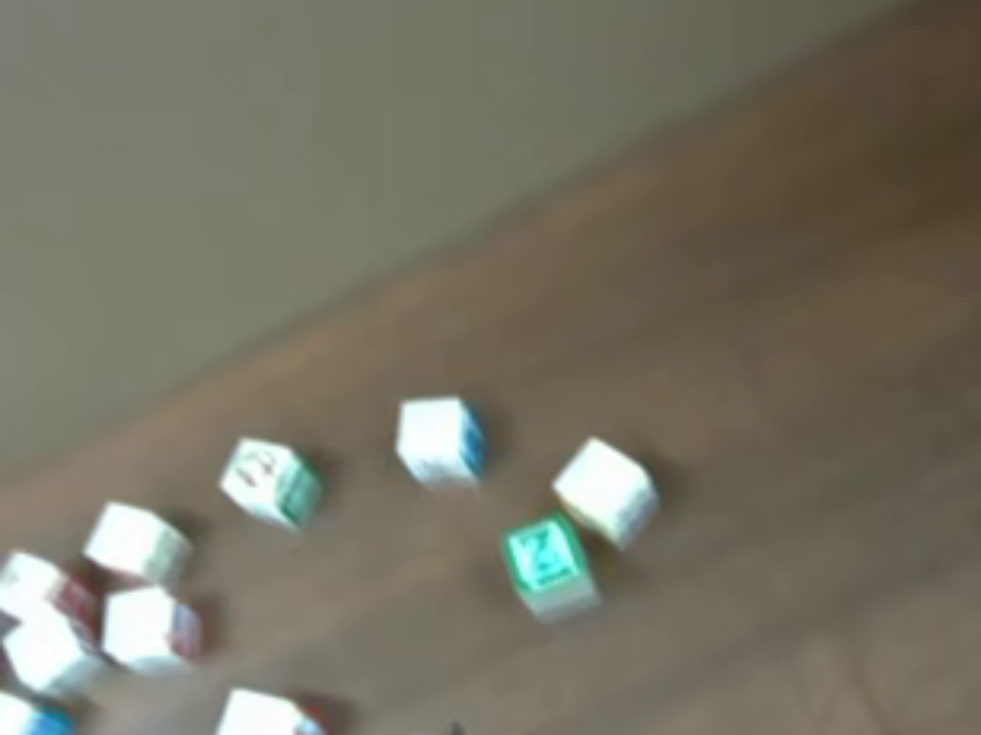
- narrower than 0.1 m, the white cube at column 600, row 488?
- Yes.
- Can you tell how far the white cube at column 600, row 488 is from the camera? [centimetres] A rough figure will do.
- 46 cm.
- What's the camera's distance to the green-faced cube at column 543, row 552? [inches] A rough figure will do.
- 18 in.
